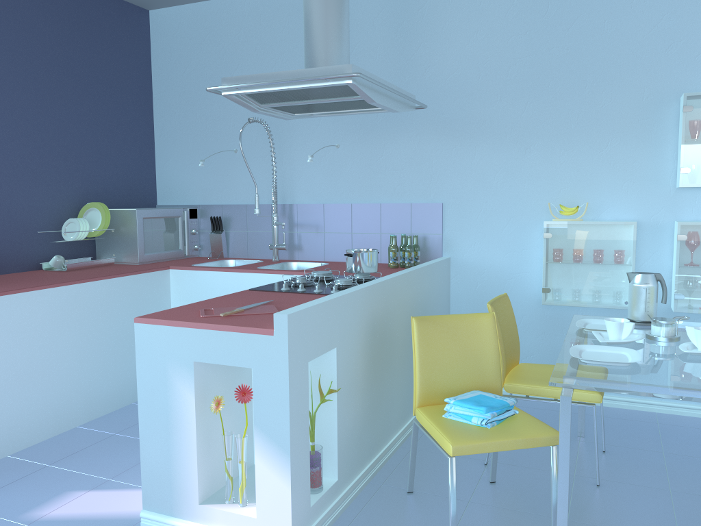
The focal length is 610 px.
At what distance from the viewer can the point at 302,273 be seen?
3352mm

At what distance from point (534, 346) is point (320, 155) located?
1761mm

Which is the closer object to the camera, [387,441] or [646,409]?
[387,441]

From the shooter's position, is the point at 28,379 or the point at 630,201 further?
the point at 630,201

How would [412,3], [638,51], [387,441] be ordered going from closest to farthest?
[387,441], [638,51], [412,3]

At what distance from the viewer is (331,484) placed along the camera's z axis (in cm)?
217

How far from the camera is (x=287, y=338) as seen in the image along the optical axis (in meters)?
1.84

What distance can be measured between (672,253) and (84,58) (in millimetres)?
3627

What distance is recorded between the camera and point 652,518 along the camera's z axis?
7.12ft

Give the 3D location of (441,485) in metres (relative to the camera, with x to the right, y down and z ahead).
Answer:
(0.36, 0.89, 2.44)

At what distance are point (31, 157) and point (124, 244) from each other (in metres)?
0.72

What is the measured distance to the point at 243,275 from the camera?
11.5 ft

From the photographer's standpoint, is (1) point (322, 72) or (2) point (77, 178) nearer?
(1) point (322, 72)

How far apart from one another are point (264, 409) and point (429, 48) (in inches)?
98.1

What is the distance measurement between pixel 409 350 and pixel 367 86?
126 centimetres

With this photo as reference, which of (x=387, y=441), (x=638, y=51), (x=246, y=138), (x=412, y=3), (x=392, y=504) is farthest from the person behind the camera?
(x=246, y=138)

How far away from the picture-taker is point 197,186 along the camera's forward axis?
4309mm

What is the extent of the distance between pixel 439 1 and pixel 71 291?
8.42ft

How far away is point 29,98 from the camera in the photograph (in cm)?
347

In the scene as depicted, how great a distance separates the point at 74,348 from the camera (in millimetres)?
3080

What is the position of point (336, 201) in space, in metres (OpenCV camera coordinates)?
(-0.09, -0.39, 3.89)

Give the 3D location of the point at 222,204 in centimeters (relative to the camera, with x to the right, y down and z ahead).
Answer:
(-90, -41, 424)

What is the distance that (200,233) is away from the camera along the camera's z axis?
4.32 m
